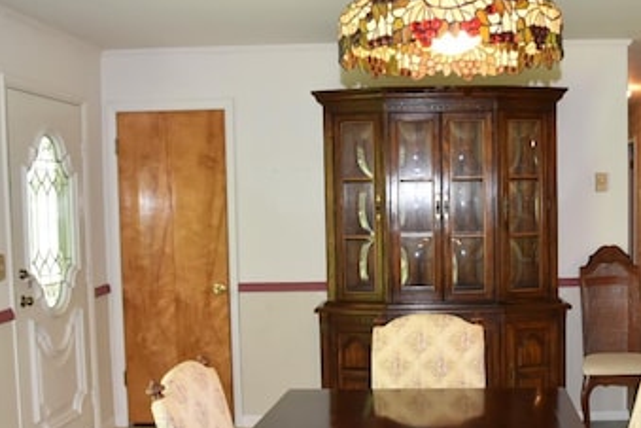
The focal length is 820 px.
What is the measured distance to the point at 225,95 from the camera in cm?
505

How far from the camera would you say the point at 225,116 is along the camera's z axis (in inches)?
199

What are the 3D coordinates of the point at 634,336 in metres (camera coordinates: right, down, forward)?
(1.84, 0.71, 4.58)

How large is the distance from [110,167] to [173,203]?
430mm

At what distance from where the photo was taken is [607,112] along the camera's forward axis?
4.66 metres

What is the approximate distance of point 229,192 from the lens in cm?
505

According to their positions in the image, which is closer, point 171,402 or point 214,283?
point 171,402

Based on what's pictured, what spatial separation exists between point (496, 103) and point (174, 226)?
2.07 m

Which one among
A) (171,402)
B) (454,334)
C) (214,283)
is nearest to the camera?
(171,402)

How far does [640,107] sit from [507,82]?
3.59 meters

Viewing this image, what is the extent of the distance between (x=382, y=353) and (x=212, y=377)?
2.54 feet

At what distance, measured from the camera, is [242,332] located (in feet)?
16.6

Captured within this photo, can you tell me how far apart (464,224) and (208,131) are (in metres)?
1.66

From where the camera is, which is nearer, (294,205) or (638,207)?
(294,205)

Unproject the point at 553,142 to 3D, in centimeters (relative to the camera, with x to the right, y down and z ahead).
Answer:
(128, -39, 441)

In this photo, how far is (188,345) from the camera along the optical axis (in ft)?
16.7

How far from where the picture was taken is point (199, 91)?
509cm

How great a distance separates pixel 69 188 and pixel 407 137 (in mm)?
1874

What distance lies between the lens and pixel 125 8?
4074mm

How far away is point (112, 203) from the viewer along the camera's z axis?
515 centimetres

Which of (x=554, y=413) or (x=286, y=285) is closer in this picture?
(x=554, y=413)

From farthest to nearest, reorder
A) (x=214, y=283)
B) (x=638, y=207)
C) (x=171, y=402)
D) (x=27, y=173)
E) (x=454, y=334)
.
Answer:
(x=638, y=207)
(x=214, y=283)
(x=27, y=173)
(x=454, y=334)
(x=171, y=402)

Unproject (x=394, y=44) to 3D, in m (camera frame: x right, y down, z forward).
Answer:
(0.18, -0.40, 1.98)
